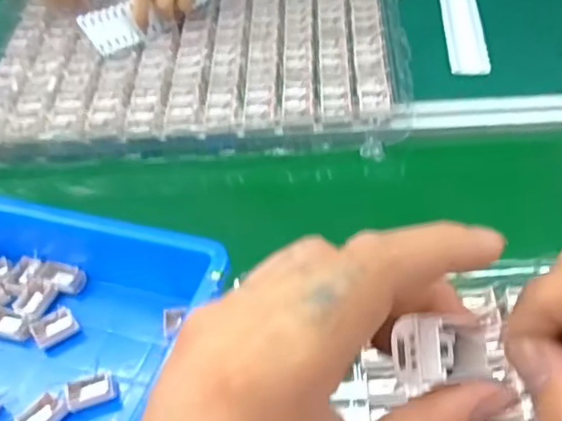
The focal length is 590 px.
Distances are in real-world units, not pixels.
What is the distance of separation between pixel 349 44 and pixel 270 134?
0.180 metres

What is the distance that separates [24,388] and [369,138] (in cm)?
40.8

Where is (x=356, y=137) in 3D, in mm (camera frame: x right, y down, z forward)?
(84, -74, 651)

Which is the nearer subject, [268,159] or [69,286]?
[69,286]

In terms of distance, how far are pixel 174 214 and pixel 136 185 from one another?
5.6 cm

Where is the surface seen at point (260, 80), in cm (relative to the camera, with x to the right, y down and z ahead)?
(-1.8, -14.0, 71.4)

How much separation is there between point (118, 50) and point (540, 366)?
2.265 feet

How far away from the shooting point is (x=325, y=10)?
816mm

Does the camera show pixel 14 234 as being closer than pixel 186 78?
Yes

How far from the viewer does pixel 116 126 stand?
26.80 inches

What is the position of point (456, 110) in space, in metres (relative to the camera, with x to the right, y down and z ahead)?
(0.193, -0.104, 0.651)

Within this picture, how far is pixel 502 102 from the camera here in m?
0.646

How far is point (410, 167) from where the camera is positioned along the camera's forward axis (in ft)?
2.325

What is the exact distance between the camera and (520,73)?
765mm

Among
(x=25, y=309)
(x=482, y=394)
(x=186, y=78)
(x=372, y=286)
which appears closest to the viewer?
(x=372, y=286)

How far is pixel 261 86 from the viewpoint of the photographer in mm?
706

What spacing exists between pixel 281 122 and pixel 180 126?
107 millimetres

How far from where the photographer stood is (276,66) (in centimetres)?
73.2

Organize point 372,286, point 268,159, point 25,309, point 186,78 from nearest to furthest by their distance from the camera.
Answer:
point 372,286 < point 25,309 < point 268,159 < point 186,78

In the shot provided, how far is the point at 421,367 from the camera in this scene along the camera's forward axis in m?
0.166

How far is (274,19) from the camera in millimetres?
806

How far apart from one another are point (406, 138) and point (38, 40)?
474mm

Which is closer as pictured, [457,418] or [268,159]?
[457,418]
